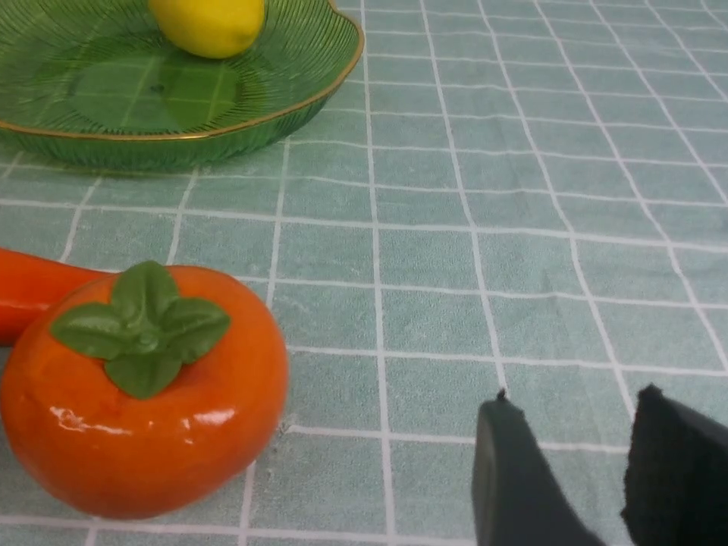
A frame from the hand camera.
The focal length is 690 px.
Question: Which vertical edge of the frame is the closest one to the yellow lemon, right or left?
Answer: left

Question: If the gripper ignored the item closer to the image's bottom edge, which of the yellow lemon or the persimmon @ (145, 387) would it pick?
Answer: the yellow lemon

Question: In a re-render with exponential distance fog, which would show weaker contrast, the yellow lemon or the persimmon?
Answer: the yellow lemon

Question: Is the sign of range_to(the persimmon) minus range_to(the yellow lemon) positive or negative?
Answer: negative

